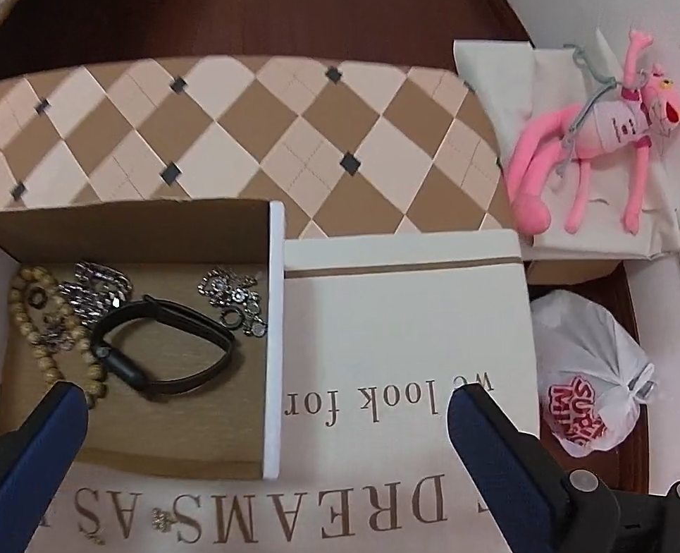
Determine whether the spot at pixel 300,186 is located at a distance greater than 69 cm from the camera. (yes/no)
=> no
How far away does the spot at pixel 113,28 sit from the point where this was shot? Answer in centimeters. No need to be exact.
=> 91 cm
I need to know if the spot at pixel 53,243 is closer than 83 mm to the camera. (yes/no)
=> no
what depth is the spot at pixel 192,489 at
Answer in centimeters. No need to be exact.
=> 20 cm
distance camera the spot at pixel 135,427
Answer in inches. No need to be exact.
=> 8 in
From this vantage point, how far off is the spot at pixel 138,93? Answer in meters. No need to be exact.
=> 0.29 m
